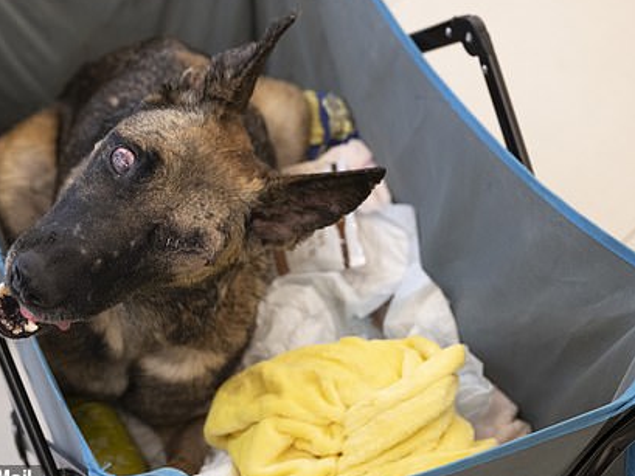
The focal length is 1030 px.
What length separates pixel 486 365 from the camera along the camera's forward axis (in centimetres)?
179

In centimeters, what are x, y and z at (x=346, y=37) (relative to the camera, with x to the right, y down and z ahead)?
(5, -37, 192)

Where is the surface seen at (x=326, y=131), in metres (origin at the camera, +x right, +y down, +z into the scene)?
(0.02, -0.21, 2.07)

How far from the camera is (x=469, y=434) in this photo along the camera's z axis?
158 centimetres

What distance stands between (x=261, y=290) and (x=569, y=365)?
20.9 inches

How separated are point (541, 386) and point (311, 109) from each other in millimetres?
729

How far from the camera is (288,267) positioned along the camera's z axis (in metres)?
2.00

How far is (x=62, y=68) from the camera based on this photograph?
2.09 m

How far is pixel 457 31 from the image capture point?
5.82 feet

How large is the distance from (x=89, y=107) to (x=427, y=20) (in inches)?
45.8

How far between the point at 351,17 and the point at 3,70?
2.25ft

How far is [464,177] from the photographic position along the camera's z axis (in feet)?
5.52

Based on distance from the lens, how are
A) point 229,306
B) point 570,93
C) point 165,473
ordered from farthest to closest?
point 570,93 → point 229,306 → point 165,473

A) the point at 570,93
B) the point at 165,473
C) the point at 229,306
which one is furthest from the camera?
the point at 570,93

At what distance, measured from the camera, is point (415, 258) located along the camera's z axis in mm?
1928

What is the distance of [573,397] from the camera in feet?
5.21

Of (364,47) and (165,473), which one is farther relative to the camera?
(364,47)

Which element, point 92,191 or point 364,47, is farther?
point 364,47

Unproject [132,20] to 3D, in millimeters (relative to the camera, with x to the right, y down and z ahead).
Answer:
(-379, -445, 2115)

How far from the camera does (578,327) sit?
1.55 metres

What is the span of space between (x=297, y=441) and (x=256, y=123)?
0.63 meters

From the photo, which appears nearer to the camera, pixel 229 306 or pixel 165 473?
pixel 165 473

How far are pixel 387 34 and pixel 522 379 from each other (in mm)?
621
